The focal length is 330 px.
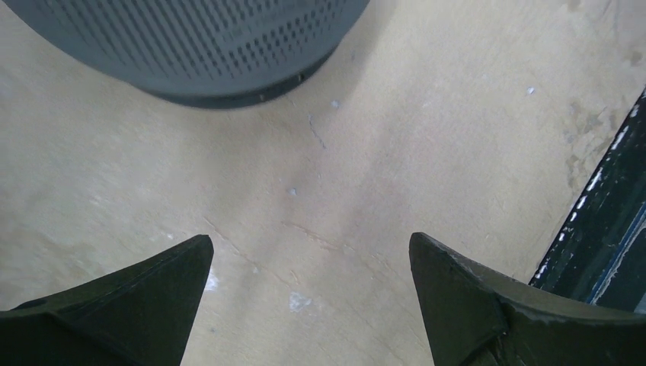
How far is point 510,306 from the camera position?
0.233ft

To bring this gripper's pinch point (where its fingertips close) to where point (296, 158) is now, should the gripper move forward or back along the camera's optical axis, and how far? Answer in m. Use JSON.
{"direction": "forward", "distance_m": 0.090}

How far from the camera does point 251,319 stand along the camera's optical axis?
246 millimetres

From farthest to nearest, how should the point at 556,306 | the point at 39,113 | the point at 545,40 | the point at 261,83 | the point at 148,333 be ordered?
the point at 545,40, the point at 39,113, the point at 261,83, the point at 148,333, the point at 556,306

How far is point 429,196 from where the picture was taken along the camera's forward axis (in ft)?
0.858

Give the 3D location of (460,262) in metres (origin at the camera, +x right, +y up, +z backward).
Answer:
(0.043, -0.025, -0.106)

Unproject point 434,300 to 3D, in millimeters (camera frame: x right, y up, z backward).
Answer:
(38, -41, -117)

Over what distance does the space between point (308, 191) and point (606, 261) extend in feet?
0.925

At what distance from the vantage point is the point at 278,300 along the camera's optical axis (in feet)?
0.814

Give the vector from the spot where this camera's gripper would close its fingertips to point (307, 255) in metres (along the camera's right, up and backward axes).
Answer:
(-0.008, -0.027, -0.100)

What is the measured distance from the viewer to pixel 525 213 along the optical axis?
0.921 feet

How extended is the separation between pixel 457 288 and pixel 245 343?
0.202m

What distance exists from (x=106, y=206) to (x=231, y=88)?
0.432ft

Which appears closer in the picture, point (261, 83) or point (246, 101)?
point (261, 83)

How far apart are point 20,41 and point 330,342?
0.291 meters

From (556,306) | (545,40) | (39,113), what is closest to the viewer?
(556,306)

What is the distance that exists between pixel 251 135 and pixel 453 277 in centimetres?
17.2

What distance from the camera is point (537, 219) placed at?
0.931 feet

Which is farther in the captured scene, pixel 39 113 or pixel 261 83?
pixel 39 113

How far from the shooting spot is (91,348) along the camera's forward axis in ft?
0.235

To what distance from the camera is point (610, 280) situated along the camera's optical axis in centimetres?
29.7

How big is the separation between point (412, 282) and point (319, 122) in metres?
0.149

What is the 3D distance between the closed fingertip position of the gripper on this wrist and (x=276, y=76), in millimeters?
83

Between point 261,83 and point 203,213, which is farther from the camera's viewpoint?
point 203,213

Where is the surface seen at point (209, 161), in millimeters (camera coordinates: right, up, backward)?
(-82, 17, -227)

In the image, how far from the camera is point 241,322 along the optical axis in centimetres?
24.5

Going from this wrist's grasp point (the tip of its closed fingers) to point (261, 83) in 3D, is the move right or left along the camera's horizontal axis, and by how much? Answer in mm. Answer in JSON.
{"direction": "left", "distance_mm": 25}
